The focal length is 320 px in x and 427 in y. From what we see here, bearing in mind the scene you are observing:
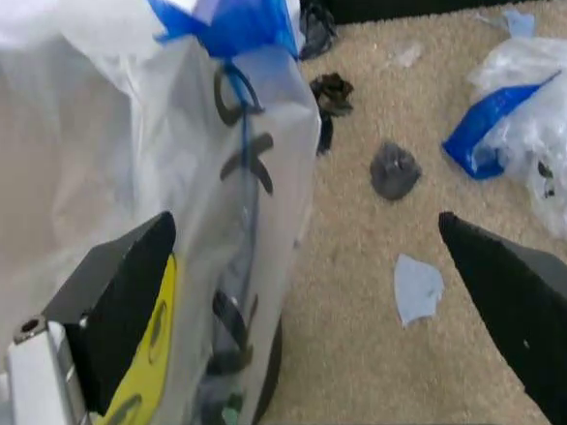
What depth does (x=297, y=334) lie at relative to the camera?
0.36 meters

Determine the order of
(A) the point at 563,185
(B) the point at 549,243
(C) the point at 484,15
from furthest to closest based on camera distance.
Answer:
(C) the point at 484,15 → (B) the point at 549,243 → (A) the point at 563,185

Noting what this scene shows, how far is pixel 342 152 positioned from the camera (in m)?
0.43

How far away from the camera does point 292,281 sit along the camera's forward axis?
0.38m

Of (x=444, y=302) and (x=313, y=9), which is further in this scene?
(x=313, y=9)

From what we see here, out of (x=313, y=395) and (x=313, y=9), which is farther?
(x=313, y=9)

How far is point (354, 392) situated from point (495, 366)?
14.6 centimetres

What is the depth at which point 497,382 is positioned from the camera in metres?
0.32

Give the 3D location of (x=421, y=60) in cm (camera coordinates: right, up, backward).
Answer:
(20.0, 16.5, -45.9)

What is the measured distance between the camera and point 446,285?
35.8 centimetres

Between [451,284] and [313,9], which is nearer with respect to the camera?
[451,284]

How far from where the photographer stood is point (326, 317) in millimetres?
364

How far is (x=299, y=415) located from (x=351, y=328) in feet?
0.30

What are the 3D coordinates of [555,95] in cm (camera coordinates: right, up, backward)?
(26.3, 8.5, -30.9)

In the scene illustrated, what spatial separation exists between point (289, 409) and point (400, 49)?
0.40 metres

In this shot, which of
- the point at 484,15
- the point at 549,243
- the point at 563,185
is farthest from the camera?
the point at 484,15

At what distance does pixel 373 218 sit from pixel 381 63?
18.8 centimetres

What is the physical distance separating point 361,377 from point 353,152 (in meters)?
0.21

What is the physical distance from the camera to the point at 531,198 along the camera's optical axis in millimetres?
335

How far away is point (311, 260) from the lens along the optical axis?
15.27 inches

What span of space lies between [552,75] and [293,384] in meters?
0.36

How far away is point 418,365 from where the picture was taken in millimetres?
337

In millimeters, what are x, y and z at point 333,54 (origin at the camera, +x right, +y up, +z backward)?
(76, 181, -484)
